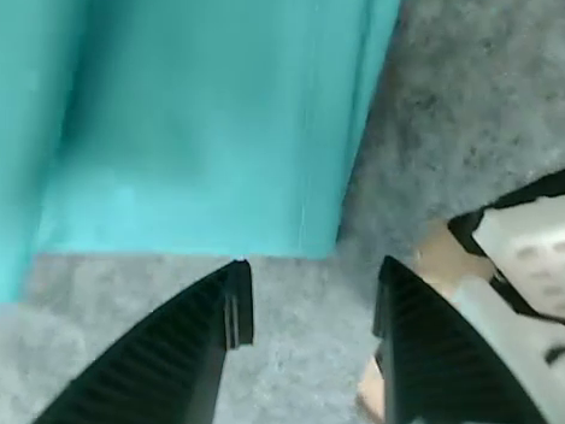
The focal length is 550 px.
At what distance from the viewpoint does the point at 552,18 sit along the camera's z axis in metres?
0.122

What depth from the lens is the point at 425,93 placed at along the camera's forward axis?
0.420 ft

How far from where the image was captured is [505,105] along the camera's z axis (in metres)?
0.130

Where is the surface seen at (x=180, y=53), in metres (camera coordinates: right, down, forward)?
(-0.023, -0.035, 0.120)

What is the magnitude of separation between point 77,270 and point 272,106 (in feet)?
0.226

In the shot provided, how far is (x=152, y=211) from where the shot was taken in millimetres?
139

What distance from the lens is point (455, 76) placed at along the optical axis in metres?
0.126

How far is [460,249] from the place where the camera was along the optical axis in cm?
14.6

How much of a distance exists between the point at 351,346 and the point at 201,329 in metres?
0.066

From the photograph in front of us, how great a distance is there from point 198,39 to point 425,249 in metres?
0.079

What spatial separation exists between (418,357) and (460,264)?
0.058m

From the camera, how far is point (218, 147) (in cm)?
13.2

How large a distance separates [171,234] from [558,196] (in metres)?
0.096

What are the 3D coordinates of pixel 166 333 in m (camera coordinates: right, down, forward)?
(-0.022, 0.023, 0.105)

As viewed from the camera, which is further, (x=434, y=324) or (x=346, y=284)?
(x=346, y=284)

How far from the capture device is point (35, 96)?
0.117 meters

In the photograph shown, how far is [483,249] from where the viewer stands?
14.3cm

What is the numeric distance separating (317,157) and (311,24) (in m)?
0.032

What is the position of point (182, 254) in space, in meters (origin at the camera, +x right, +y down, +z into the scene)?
(-0.027, 0.012, 0.149)
